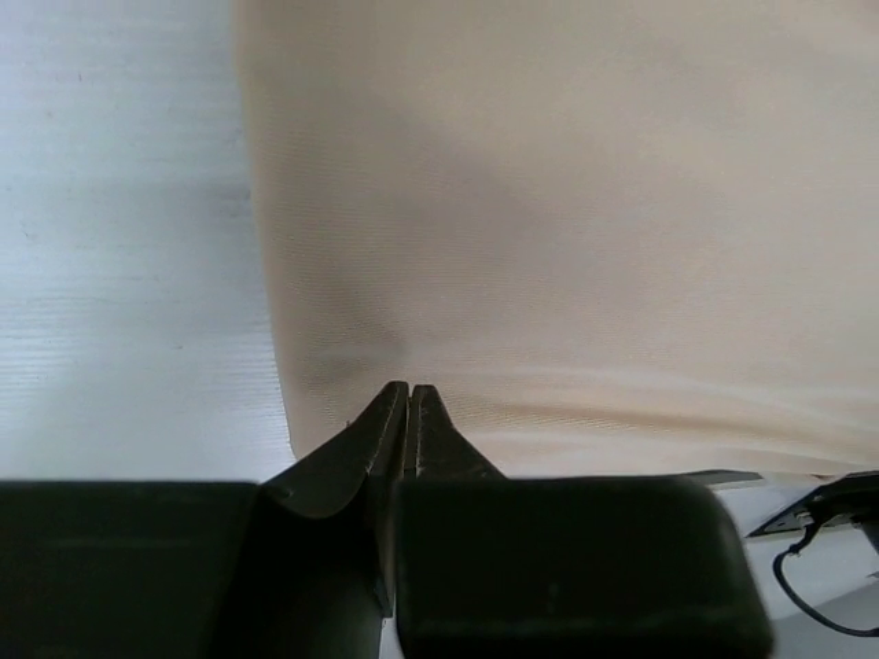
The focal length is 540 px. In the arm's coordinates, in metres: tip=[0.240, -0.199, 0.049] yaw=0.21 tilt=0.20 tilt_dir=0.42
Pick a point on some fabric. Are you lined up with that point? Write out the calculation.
Fabric: pixel (584, 216)
Spot straight below the gripper: (391, 302)
Gap right in the image ≈ 0.058 m
Gap up in the image ≈ 0.028 m
Image right, in the arm's axes = (cos(yaw), sin(yaw)) = (cos(0.21), sin(0.21)) = (0.978, 0.208)
Image up, in the arm's axes = (-sin(yaw), cos(yaw)) = (-0.208, 0.978)
Move = gap right × image right + gap up × image up = 0.058 × (0.978, 0.208) + 0.028 × (-0.208, 0.978) = (0.051, 0.039) m
Goal = tip + move = (0.240, -0.199) + (0.051, 0.039) = (0.291, -0.160) m
Distance to move = √(0.051² + 0.039²) = 0.064 m
Lined up (within 0.02 m)? 0.064 ≥ 0.02, so no
